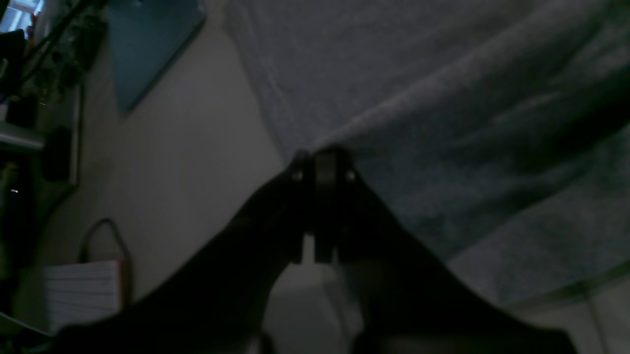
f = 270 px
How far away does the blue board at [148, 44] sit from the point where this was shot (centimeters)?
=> Approximately 37.2 centimeters.
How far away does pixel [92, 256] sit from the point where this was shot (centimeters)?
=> Approximately 40.3 centimeters.
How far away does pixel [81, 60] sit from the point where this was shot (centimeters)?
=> Approximately 48.0 centimeters.
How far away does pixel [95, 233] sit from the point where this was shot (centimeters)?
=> Approximately 40.9 centimeters.
